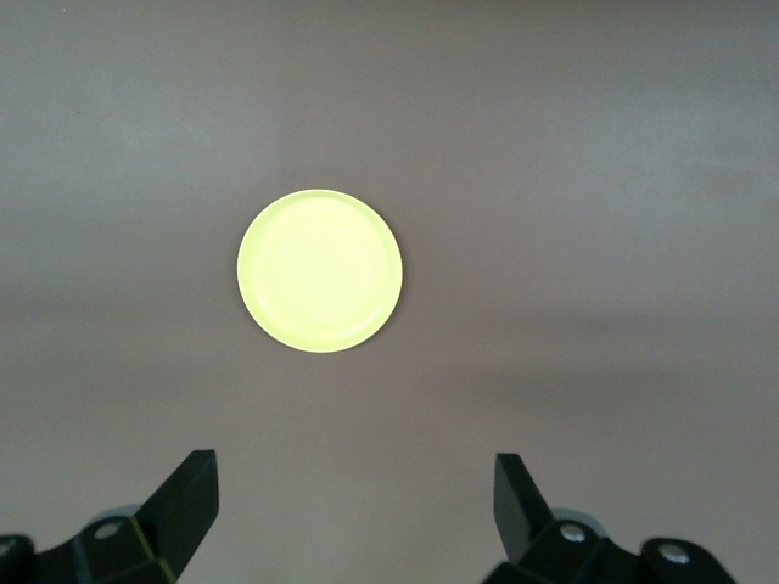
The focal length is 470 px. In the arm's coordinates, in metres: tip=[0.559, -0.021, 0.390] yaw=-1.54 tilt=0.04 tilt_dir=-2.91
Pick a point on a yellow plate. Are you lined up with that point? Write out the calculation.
Yellow plate: at (320, 267)
Spot straight below the gripper: (377, 294)
Gap right in the picture: about -0.064 m
Gap up in the picture: about 0.033 m
Picture right, in the arm's axes = (cos(yaw), sin(yaw)) = (cos(-1.54), sin(-1.54)) = (0.031, -1.000)
Picture up, in the arm's axes = (-sin(yaw), cos(yaw)) = (1.000, 0.031)
Move = gap right * picture right + gap up * picture up = -0.064 * (0.031, -1.000) + 0.033 * (1.000, 0.031) = (0.031, 0.065) m
Target = tip + move = (0.559, -0.021) + (0.031, 0.065) = (0.590, 0.044) m
Distance to move = sqrt(0.031^2 + 0.065^2) = 0.072 m
Lined up (within 0.02 m)? 0.072 >= 0.02, so no
